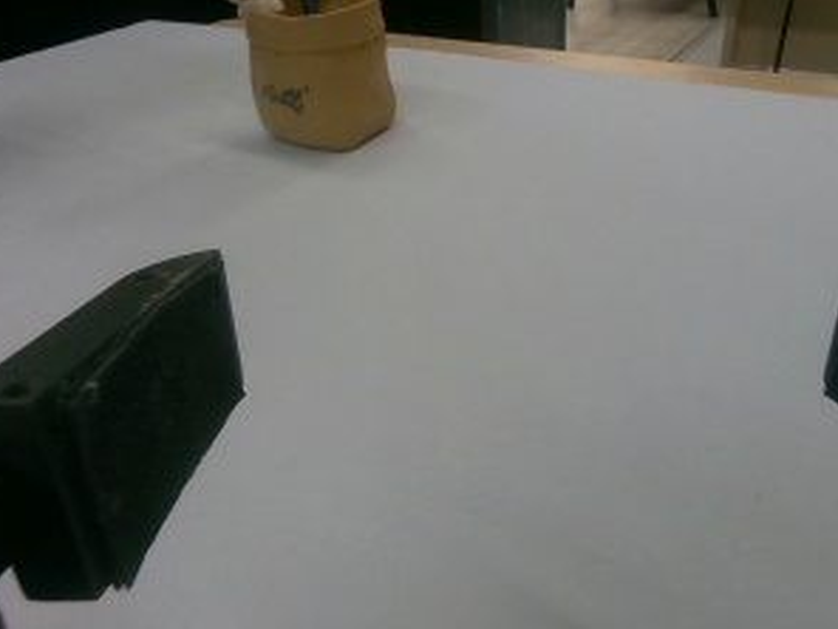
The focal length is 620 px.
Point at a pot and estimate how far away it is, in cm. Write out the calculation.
Pixel: (318, 66)
Endpoints: (315, 12), (330, 147)
Size in the image = √((330 - 315)² + (147 - 12)²) = 136 px
Actual size ≈ 7.3 cm
Distance = focal length × actual size / size in the image = 620 × 7.3 / 136 = 33.3 cm
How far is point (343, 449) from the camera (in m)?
0.19
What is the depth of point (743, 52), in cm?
149.2
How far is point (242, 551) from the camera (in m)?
0.17
